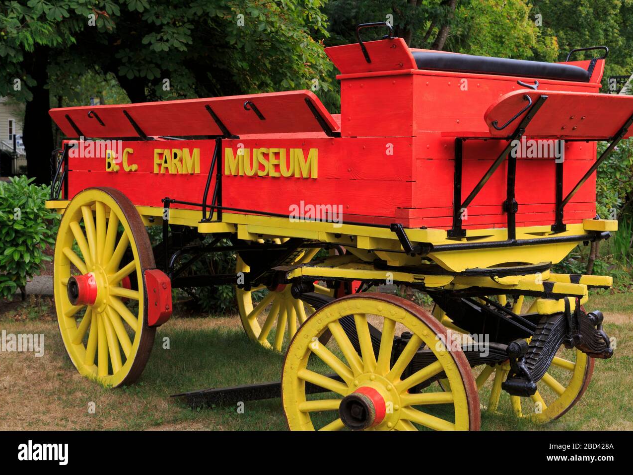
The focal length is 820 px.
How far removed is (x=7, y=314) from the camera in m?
8.13

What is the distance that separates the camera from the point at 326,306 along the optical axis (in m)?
3.88

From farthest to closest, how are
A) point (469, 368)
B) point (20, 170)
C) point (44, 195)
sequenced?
point (20, 170)
point (44, 195)
point (469, 368)

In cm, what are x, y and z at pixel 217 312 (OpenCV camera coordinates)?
(-103, 78, 851)

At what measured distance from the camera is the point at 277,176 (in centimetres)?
432

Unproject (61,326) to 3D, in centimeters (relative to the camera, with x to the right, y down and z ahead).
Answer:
(-183, 64, 585)

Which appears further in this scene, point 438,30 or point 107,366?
point 438,30

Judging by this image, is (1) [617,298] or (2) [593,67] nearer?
(2) [593,67]

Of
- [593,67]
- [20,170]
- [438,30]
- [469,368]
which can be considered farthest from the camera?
[20,170]

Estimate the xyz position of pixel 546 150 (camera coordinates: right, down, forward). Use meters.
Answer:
(1.17, -0.44, 4.17)

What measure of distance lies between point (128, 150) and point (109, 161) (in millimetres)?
267

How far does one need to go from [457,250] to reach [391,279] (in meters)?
0.39

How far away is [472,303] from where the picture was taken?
4.48 m

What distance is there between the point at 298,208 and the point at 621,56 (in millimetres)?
24085

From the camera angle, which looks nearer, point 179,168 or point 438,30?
point 179,168

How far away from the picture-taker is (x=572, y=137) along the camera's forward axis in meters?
3.90

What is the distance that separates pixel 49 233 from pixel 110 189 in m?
2.85

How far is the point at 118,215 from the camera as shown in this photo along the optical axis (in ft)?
16.9

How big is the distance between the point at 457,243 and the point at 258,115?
1.35m

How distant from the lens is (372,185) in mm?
3774

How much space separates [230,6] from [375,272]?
22.5ft

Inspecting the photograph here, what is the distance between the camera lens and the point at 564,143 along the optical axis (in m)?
4.31

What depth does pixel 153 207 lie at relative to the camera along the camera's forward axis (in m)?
5.24
